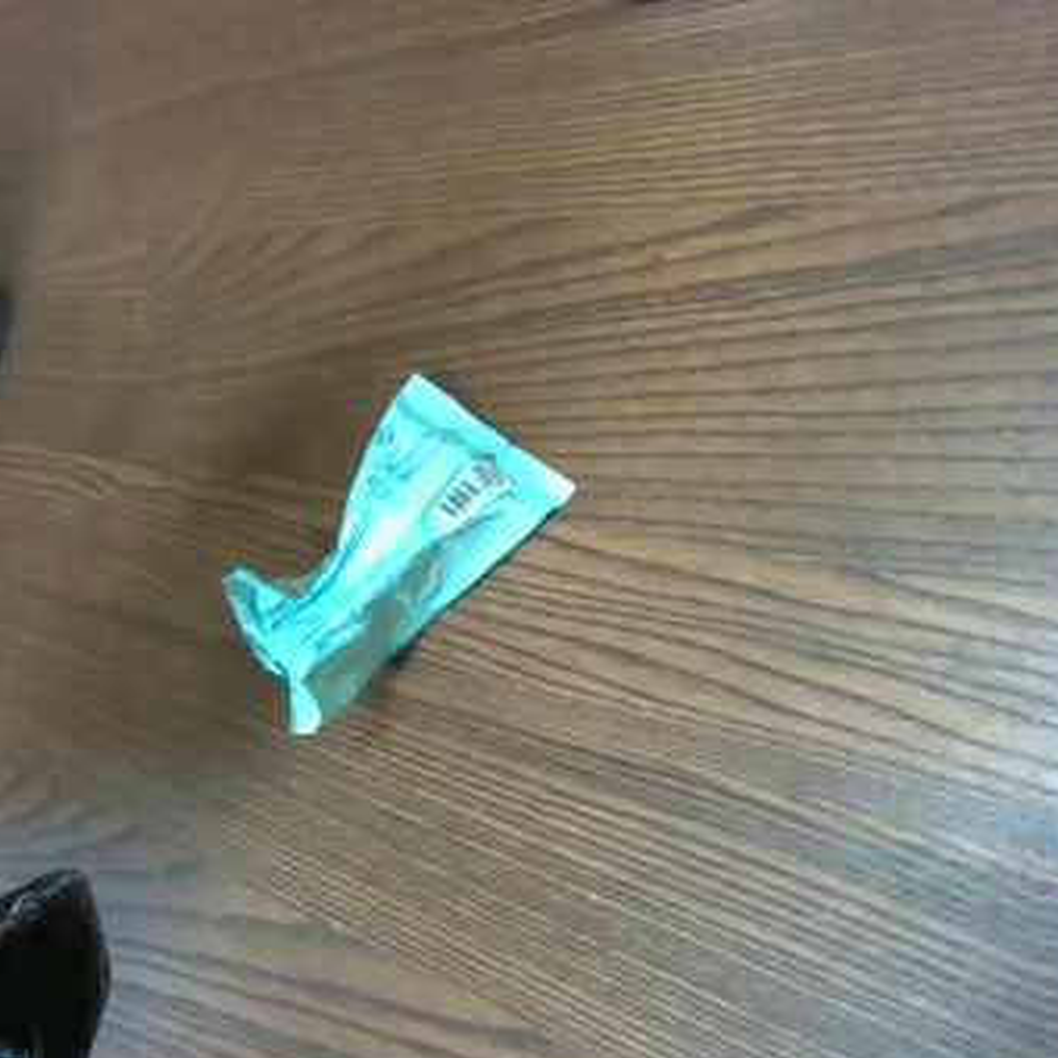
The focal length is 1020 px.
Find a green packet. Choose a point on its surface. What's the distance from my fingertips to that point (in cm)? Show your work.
Where the fingertips would meet: at (584, 929), depth ≈ 9.5 cm
Green packet: at (454, 497), depth ≈ 35.2 cm
Forward = object depth - fingertip depth = 35.2 - 9.5 = 25.7 cm
Right of the fingertips ≈ -4.6 cm
Down from the fingertips ≈ -5.5 cm
Total distance = √(forward² + right² + down²) = √(25.7² + (-4.6)² + (-5.5)²) = 26.7 cm
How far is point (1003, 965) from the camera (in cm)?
25.7
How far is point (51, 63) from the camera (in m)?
0.666
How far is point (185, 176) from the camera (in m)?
0.545
